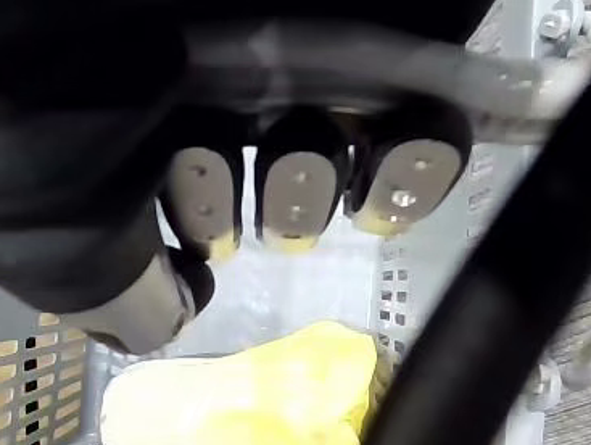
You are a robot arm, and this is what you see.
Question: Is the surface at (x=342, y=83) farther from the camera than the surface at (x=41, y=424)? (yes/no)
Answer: No.

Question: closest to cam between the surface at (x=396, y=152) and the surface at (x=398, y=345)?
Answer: The surface at (x=396, y=152).

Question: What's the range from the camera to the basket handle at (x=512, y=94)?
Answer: Approximately 7.8 centimetres.

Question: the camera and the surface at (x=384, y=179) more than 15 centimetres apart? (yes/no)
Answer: No.

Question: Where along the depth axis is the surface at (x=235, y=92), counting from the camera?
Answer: Approximately 7.5 centimetres.

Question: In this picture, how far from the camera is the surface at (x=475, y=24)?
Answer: Approximately 7.7 centimetres.

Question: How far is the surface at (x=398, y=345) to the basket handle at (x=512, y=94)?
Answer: Approximately 24.2 centimetres.

